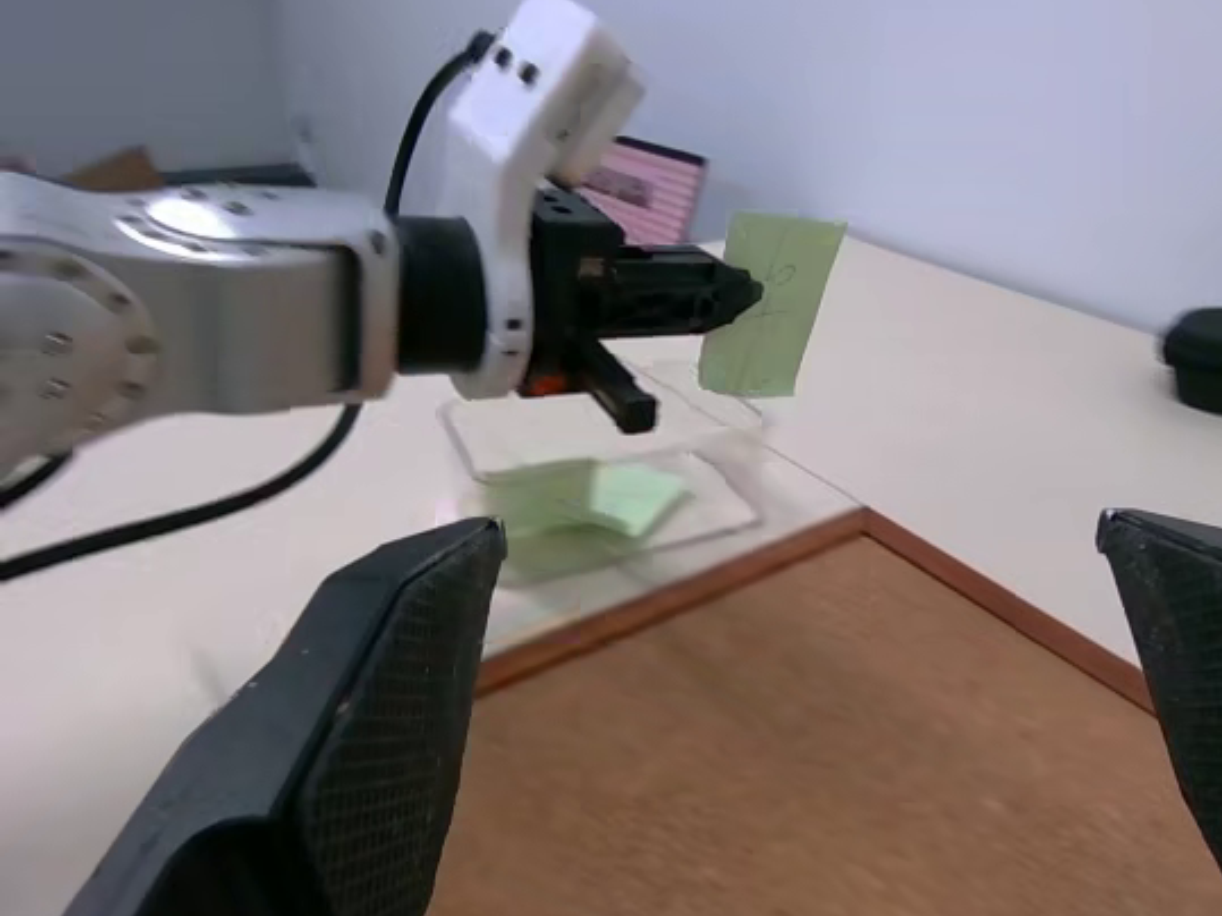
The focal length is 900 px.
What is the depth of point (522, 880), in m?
0.257
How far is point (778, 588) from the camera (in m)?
0.385
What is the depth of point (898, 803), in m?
0.285
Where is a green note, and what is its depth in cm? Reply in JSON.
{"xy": [753, 359], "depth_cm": 36.3}
